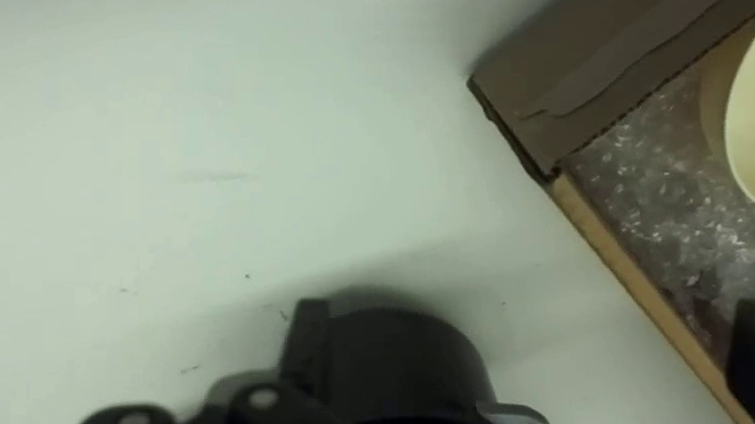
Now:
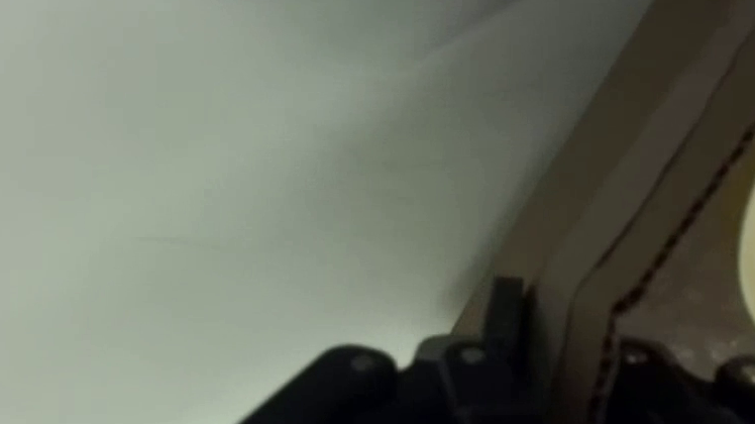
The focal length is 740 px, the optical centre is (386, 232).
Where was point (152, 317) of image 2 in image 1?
[261, 0]
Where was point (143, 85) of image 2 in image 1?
out of view
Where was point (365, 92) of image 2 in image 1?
out of view
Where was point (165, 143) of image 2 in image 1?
out of view
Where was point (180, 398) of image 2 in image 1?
[263, 72]
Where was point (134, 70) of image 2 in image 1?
out of view
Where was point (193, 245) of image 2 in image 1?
out of view
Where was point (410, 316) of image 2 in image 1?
[459, 56]
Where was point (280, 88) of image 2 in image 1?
out of view
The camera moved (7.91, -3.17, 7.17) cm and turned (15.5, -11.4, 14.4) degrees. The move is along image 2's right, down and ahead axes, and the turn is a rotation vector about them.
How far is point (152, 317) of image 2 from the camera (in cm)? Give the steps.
Match in image 1: (261, 0)
Lens distortion: small
Without the rotation = (261, 0) rotated by (-15.5, 11.4, -14.4) degrees = (385, 226)
Parallax in x = 385 - 152 = 233 px
Pixels from centre = 385 - 386 = -1 px
Depth = (focal length * move right - pixels from centre * move ahead) / parallax = (740 * 7.91 - (-1) * 7.17) / 233 = (5853.4 - (-7.17)) / 233 = 5860.57 / 233 = 25.2 cm
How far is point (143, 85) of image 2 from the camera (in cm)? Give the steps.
Match in image 1: out of view, so can't triangulate
Depth by eye ~ 23.9 cm
